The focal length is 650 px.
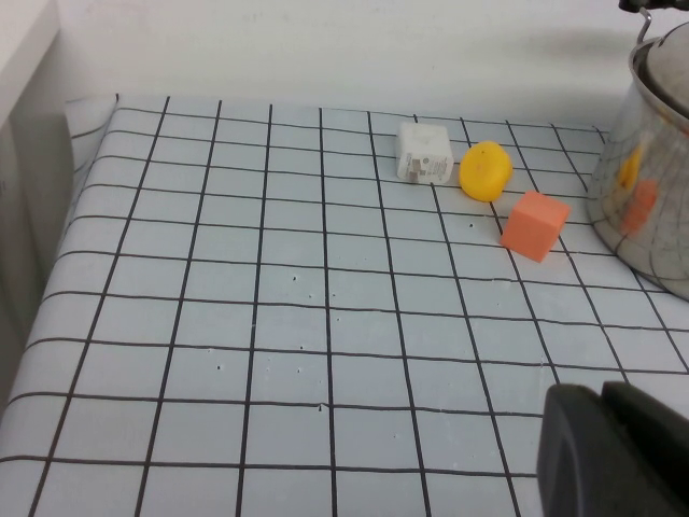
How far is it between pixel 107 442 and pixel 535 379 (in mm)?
269

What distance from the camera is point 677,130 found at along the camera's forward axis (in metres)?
0.46

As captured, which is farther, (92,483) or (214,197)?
(214,197)

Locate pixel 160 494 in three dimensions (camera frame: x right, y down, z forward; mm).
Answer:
(-93, 118, 341)

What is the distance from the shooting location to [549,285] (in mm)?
511

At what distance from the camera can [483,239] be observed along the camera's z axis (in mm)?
548

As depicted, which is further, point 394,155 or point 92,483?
point 394,155

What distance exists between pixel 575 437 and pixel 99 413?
335 millimetres

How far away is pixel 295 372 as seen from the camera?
0.41 m

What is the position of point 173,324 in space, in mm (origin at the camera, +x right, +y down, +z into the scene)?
(-110, 38, 433)

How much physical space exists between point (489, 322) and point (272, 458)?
0.19 metres

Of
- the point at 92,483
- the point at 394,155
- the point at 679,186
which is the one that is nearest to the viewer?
the point at 92,483

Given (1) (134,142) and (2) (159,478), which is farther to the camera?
(1) (134,142)

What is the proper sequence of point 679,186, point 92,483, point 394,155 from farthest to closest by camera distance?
point 394,155
point 679,186
point 92,483

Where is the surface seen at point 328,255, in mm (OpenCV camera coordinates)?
(-9, -9, 507)

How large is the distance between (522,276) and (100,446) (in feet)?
1.08

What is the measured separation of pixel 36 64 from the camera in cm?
59.5

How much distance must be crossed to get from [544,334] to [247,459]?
231mm

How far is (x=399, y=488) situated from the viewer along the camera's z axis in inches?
14.19

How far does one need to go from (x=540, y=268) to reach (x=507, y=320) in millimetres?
75

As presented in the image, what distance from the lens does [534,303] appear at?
493 millimetres

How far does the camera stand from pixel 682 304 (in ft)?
1.68

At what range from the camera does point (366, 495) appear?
13.96 inches
